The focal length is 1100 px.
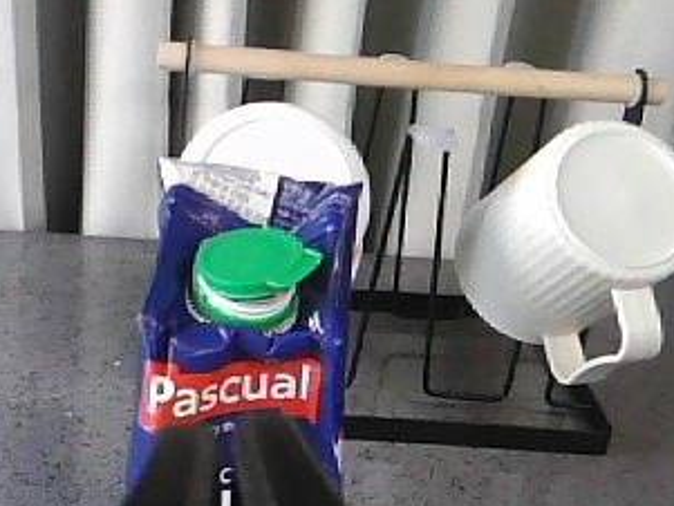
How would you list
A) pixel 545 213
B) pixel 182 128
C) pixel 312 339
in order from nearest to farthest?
pixel 312 339, pixel 545 213, pixel 182 128

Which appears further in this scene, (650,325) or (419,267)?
(419,267)

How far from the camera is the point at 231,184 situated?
32.9 centimetres

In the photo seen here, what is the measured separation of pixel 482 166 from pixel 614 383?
0.168 m

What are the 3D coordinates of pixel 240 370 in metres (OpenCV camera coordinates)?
(-0.026, 0.032, 0.295)

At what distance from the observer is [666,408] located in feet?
2.026

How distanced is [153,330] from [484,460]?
0.303m

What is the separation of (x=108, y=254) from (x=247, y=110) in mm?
246

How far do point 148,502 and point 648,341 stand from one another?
0.412 m

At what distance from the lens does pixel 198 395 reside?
29.0 cm

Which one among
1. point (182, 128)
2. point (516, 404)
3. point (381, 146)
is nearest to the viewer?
point (516, 404)

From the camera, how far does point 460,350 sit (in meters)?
0.633

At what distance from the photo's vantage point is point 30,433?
523 millimetres

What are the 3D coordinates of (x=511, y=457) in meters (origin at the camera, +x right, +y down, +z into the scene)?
(0.086, 0.101, 0.558)

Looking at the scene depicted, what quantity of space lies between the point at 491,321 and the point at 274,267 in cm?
27.2

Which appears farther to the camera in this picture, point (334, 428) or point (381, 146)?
point (381, 146)

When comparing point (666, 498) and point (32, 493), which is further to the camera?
point (666, 498)

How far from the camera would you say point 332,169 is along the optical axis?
0.470 m

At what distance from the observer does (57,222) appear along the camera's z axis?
0.727 m

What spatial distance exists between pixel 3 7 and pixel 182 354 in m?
0.414

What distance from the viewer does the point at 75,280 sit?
0.656 meters

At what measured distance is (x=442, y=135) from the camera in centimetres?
49.4

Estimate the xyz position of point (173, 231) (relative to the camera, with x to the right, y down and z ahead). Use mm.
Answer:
(-46, -6, 305)
